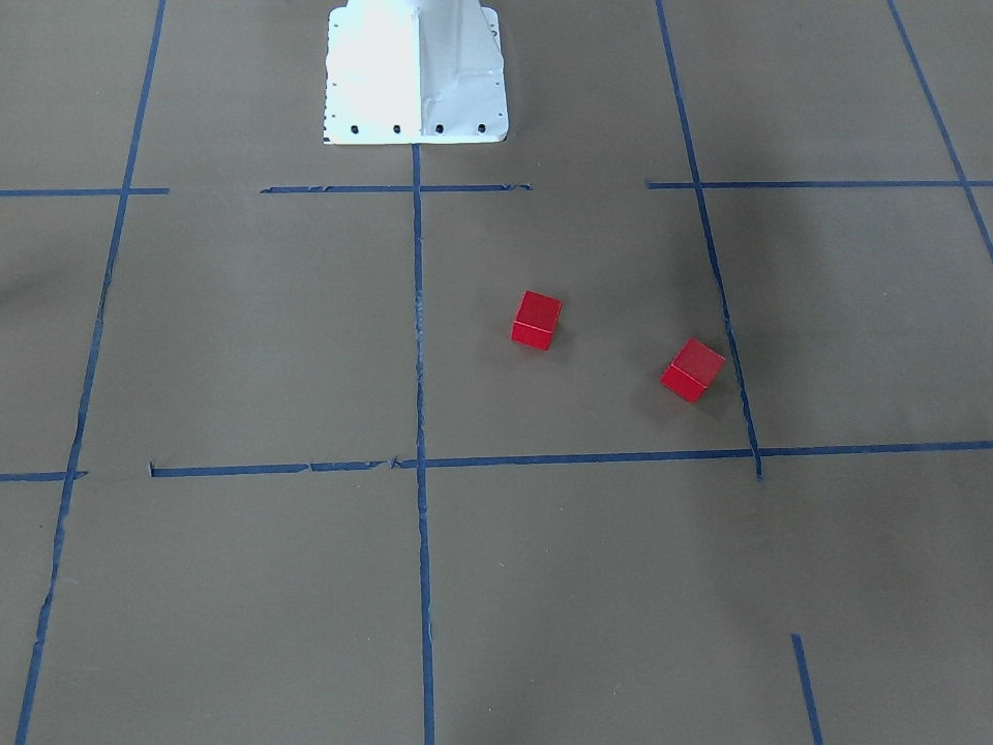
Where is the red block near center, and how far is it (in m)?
(536, 321), 0.862 m
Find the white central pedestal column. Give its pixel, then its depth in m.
(397, 70), 1.002 m
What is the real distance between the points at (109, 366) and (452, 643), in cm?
52.6
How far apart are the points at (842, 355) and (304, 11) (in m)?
0.945
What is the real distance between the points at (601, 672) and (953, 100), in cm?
103.6
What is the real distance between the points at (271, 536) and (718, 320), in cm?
61.5
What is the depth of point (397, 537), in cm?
80.3
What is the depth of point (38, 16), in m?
1.101
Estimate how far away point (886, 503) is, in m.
0.843
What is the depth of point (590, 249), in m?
0.969
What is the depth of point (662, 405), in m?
0.881
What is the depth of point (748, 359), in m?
0.914
